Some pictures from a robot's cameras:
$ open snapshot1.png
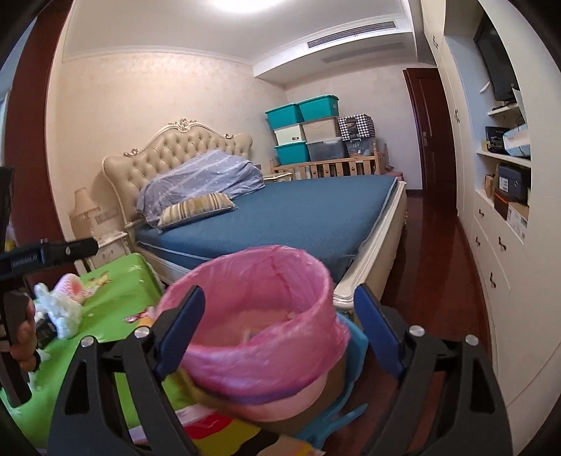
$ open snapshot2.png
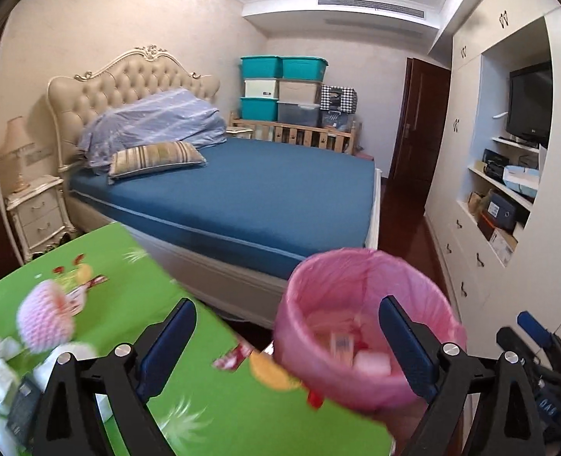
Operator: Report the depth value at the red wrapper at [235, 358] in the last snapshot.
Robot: 0.22 m
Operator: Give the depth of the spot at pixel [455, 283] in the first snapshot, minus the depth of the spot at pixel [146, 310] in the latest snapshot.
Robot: 0.82 m
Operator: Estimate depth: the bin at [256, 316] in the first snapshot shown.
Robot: 0.39 m
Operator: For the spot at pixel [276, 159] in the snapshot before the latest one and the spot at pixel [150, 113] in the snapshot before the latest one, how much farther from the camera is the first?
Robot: 1.72 m
